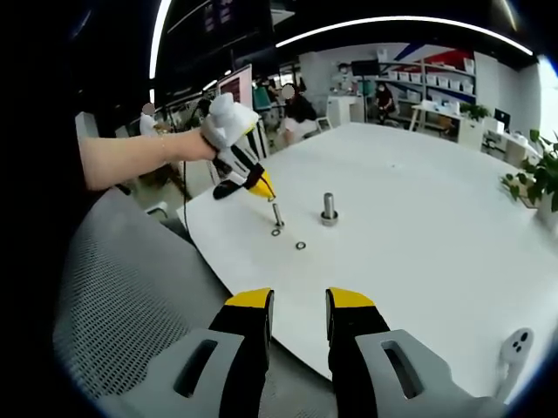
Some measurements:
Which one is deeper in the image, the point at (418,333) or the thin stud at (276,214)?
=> the thin stud at (276,214)
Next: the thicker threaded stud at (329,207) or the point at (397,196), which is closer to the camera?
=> the thicker threaded stud at (329,207)
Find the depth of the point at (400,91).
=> 378.3 centimetres
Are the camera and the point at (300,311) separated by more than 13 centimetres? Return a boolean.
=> true
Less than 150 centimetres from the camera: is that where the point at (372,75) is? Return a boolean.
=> false
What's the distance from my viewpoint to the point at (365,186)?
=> 47.6 centimetres
